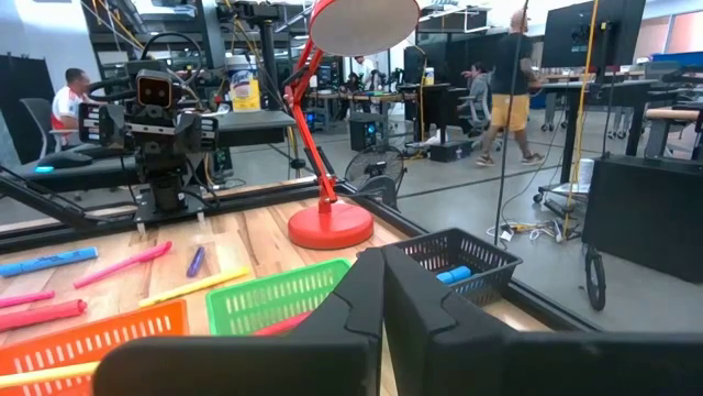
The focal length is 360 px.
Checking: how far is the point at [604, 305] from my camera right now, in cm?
166
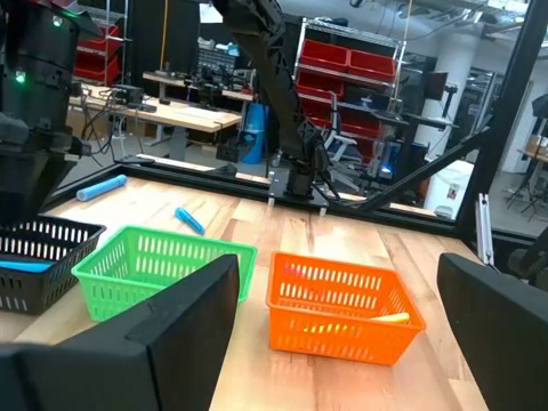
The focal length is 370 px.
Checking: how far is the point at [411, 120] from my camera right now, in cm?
354
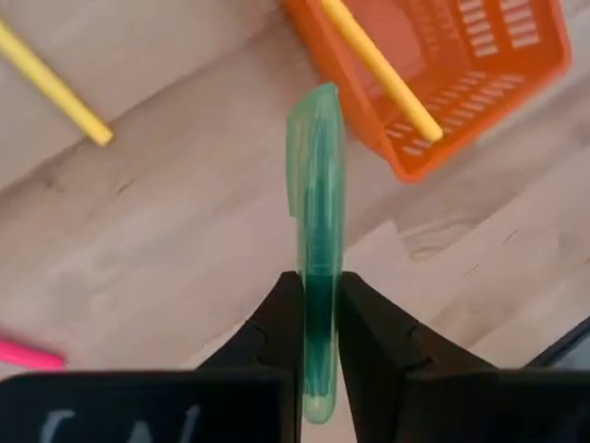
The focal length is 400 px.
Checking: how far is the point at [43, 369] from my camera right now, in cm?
23
